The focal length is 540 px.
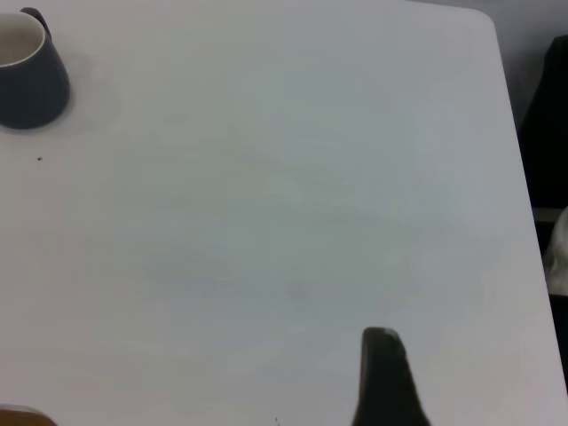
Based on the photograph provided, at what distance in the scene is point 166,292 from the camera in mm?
494

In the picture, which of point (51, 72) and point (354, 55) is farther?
point (354, 55)

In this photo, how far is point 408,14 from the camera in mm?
707

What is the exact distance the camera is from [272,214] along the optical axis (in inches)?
21.41

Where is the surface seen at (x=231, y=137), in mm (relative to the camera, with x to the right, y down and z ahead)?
(-52, -88, 588)

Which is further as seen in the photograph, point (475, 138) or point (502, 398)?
point (475, 138)

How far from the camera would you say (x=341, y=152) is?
58.9 cm

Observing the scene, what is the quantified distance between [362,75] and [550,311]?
0.330m

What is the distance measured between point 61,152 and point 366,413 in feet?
1.759

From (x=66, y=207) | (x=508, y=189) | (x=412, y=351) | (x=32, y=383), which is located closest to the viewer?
(x=32, y=383)

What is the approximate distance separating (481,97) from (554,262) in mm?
296

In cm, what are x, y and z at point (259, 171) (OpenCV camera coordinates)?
(-2.1, -4.8, 56.8)

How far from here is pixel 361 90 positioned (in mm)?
636

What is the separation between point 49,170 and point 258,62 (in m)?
0.267

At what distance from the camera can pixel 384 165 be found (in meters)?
0.584

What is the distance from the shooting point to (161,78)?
0.621 m

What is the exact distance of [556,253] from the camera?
0.779 meters

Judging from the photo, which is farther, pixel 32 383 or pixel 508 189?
pixel 508 189

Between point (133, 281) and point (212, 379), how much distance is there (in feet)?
0.382

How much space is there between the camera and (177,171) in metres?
0.561

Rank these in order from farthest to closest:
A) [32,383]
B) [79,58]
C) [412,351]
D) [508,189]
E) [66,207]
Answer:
1. [79,58]
2. [508,189]
3. [66,207]
4. [412,351]
5. [32,383]

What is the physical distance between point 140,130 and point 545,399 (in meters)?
0.468

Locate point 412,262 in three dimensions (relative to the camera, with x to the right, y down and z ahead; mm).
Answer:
(130, 44, 528)
